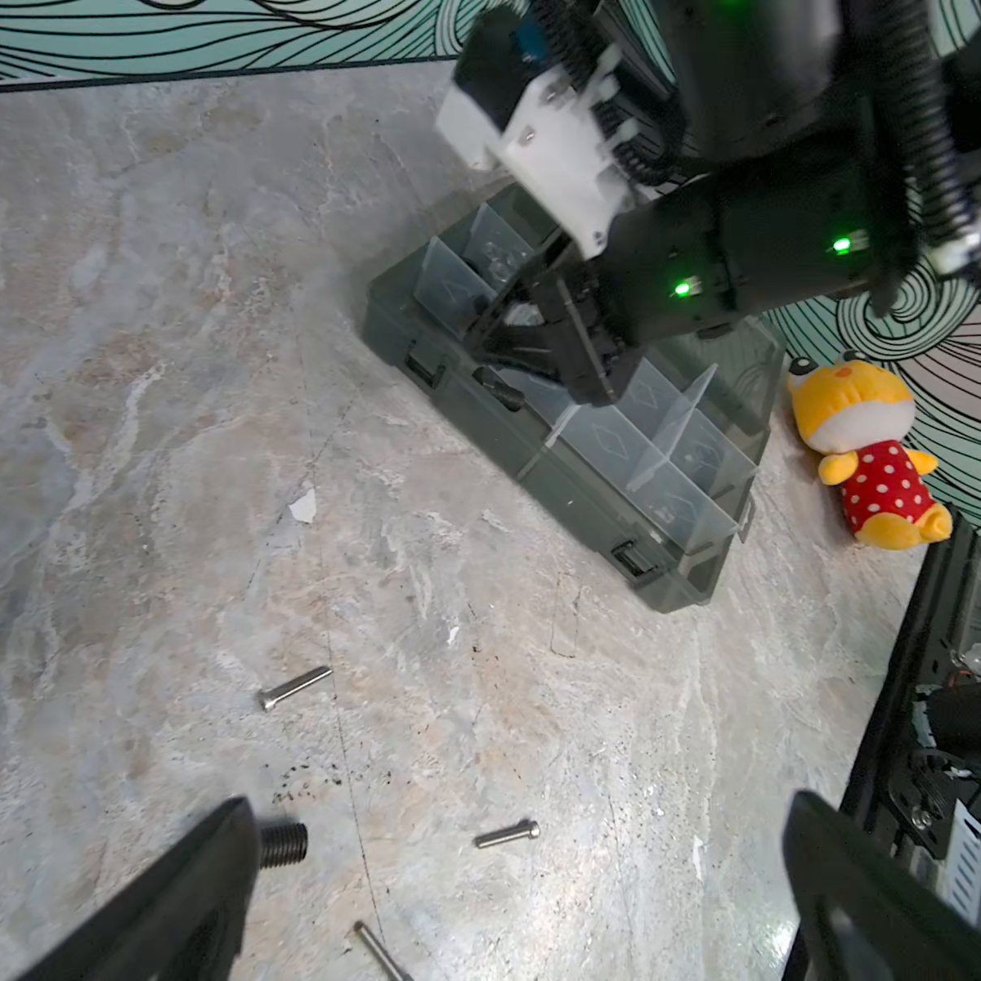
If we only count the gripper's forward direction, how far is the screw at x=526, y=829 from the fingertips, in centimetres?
13.2 cm.

